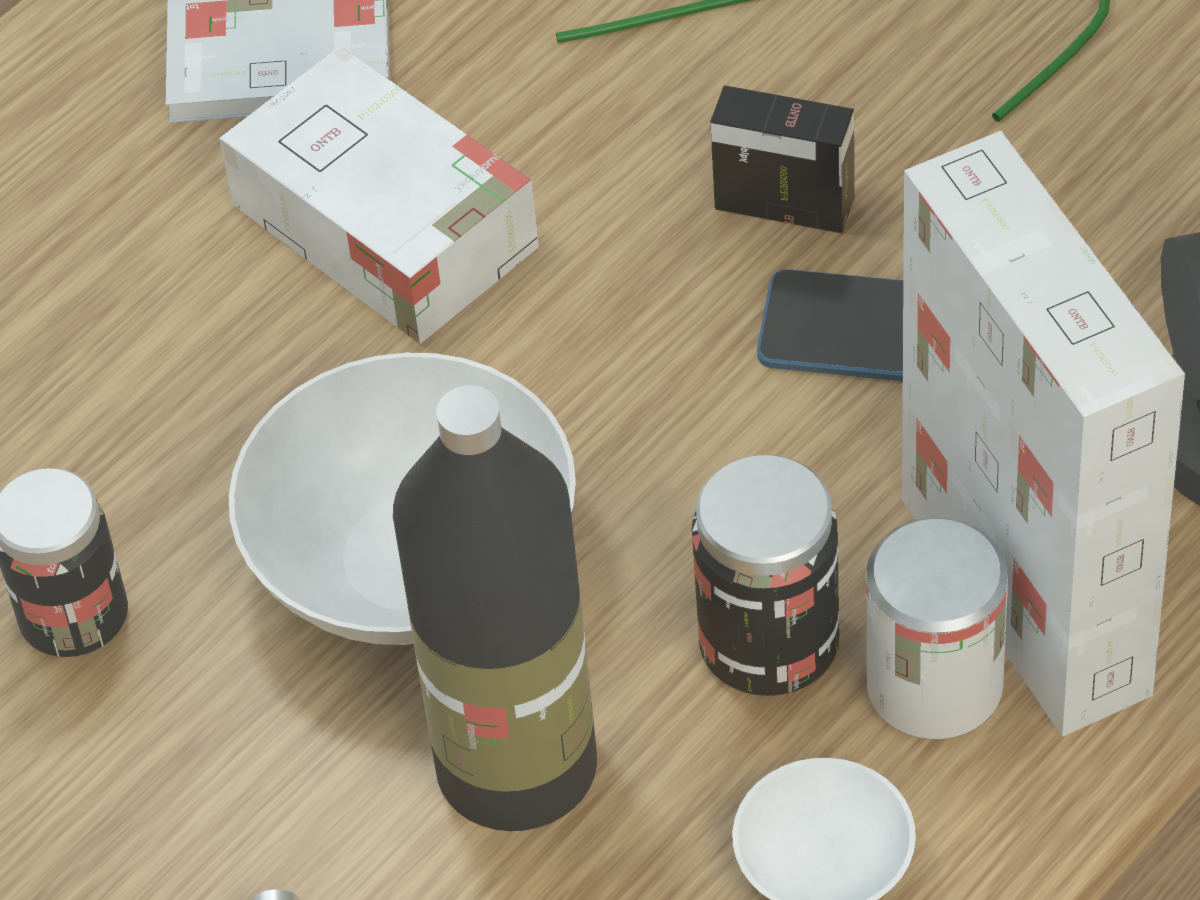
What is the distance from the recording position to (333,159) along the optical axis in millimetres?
2296

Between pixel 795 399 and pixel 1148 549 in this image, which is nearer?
pixel 1148 549

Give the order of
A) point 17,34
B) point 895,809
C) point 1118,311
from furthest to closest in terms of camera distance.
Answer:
point 17,34
point 895,809
point 1118,311

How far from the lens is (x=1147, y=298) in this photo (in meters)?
2.277

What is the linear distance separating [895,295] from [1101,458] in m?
0.390

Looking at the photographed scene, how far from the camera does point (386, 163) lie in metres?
2.292

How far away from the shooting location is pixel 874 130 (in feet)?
7.772

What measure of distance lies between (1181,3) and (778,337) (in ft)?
1.204

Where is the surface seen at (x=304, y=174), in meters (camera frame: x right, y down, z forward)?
(-0.174, -0.162, 2.290)

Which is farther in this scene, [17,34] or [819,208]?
[17,34]

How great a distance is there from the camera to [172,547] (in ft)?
7.246

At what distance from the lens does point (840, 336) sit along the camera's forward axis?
7.424ft

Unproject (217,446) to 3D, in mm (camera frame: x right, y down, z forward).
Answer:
(-221, -2, 2251)

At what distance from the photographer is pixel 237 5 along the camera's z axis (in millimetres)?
2440

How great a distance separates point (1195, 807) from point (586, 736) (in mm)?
1154

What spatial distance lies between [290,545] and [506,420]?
0.141 metres

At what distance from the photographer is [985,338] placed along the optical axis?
1.960 meters
